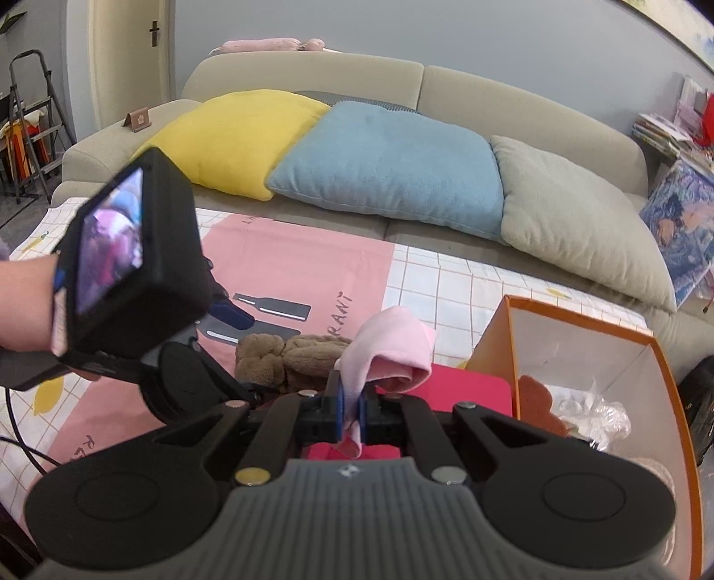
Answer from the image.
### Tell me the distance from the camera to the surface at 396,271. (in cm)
48.0

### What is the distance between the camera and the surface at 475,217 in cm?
54.1

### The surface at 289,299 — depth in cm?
42.5

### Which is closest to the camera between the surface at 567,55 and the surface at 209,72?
surface at 567,55

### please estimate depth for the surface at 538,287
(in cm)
48.4

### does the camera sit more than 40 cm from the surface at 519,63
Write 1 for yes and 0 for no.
1

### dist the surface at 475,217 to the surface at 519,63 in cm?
101.8

